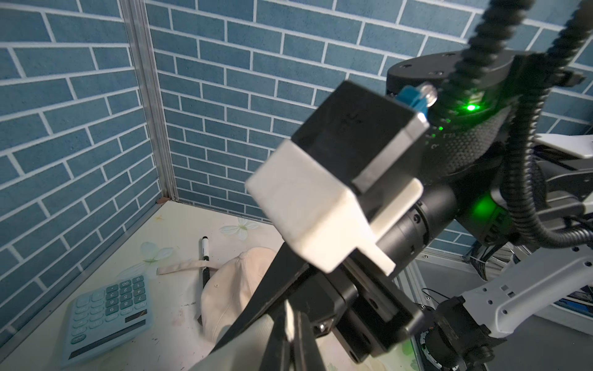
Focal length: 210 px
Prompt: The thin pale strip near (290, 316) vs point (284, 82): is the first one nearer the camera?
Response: yes

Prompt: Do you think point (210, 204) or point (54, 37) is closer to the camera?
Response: point (54, 37)

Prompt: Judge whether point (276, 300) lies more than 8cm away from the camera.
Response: yes

